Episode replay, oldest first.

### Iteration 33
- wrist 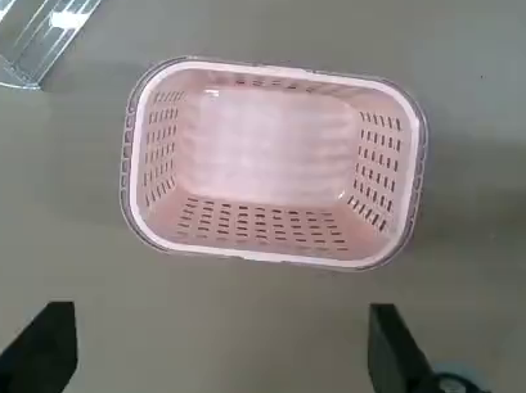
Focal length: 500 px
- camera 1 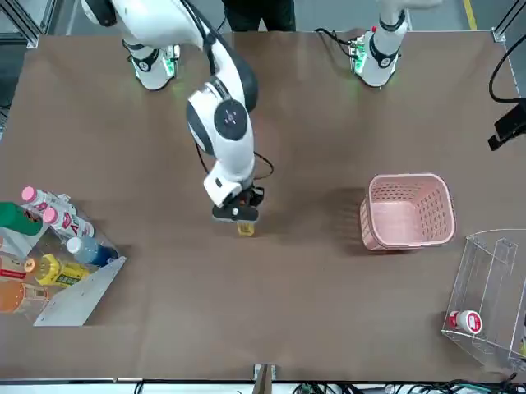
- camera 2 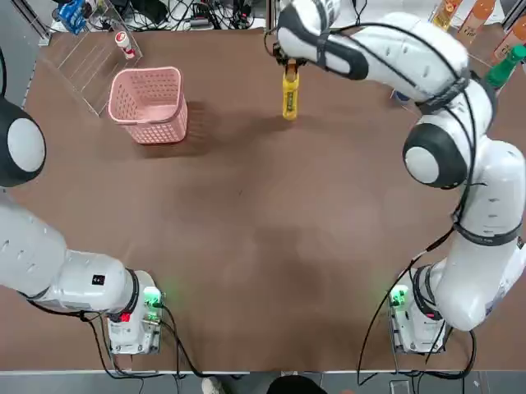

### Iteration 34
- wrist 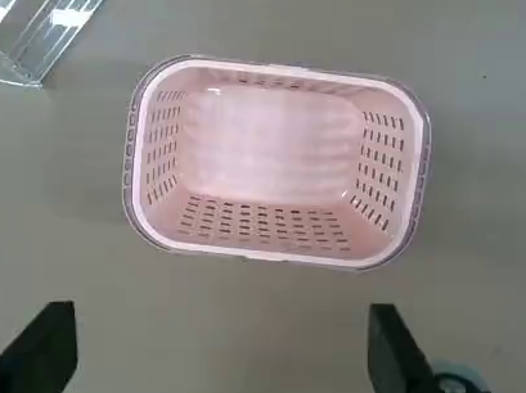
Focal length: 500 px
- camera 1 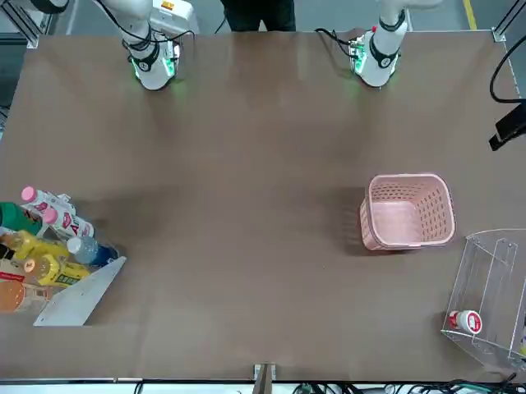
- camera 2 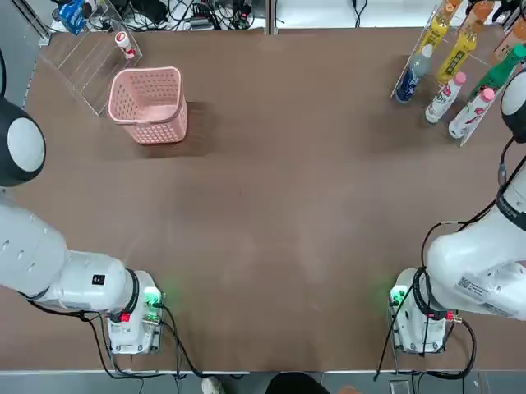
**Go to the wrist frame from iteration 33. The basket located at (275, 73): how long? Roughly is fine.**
12 in.

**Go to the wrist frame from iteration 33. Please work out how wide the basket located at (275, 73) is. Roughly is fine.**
8 in.

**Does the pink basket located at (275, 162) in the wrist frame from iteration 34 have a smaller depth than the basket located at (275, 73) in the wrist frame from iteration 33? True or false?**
False.

